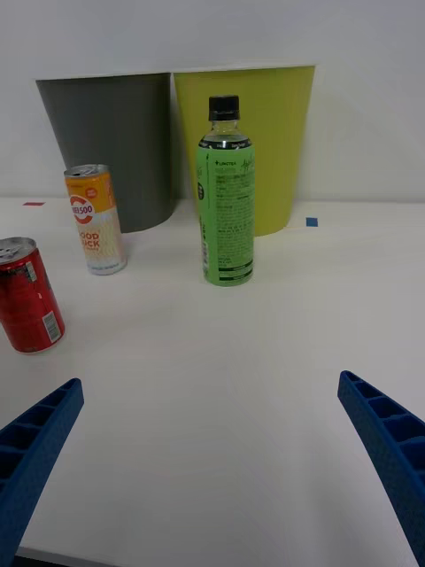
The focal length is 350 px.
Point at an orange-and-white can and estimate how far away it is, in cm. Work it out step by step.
Pixel: (95, 220)
Opposite edges: (85, 165), (107, 275)
Size in pixels = √((107 - 85)² + (275 - 165)²) = 112 px
Physical size ≈ 14.0 cm
Depth = focal length · physical size / size in pixels = 350 · 14.0 / 112 = 43.8 cm
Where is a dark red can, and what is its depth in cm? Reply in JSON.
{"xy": [28, 295], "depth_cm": 31.0}
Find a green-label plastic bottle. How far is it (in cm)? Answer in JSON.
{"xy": [226, 205], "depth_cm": 37.0}
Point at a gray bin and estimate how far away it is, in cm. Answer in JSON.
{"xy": [113, 147], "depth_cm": 49.6}
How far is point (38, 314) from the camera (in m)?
0.32
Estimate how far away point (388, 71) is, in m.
0.54
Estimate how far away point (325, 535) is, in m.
0.20
